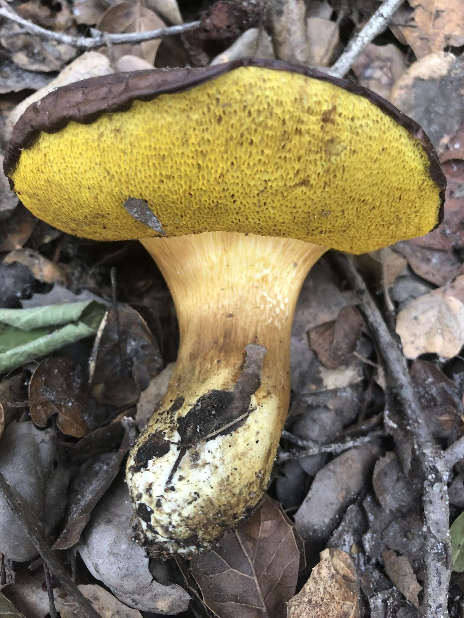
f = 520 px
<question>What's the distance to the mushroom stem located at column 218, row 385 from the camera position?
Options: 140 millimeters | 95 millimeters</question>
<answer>140 millimeters</answer>
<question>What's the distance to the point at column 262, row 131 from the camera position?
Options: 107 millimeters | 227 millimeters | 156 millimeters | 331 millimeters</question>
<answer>107 millimeters</answer>
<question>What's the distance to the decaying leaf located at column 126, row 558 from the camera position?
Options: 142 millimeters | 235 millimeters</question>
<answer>142 millimeters</answer>
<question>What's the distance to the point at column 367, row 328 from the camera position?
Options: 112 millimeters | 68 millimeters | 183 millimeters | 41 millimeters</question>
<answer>183 millimeters</answer>
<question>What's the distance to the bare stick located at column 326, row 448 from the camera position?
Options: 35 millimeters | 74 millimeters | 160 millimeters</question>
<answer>160 millimeters</answer>
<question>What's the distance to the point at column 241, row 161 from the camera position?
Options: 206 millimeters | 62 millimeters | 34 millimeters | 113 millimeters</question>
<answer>113 millimeters</answer>
